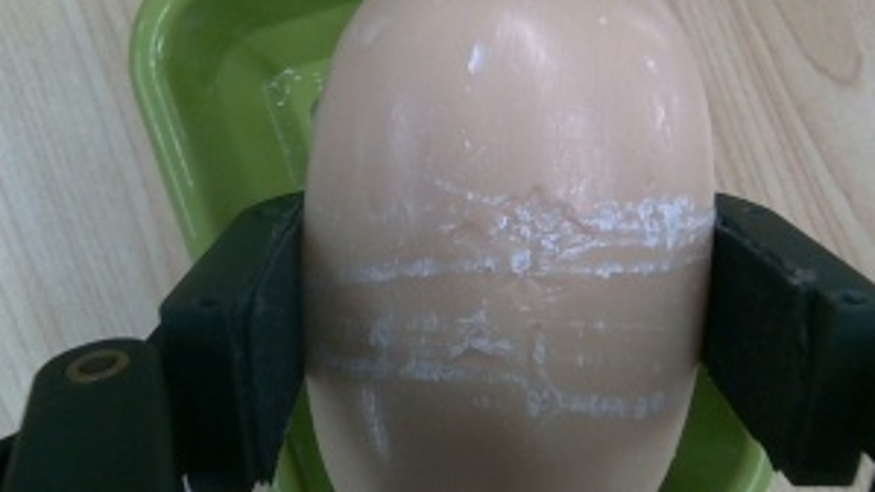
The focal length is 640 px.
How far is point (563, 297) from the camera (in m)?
0.078
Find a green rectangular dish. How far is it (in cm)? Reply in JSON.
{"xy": [247, 7], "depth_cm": 11.8}
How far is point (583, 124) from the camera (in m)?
0.077
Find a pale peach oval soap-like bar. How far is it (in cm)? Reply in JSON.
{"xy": [510, 185], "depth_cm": 7.6}
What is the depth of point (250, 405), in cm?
6.9
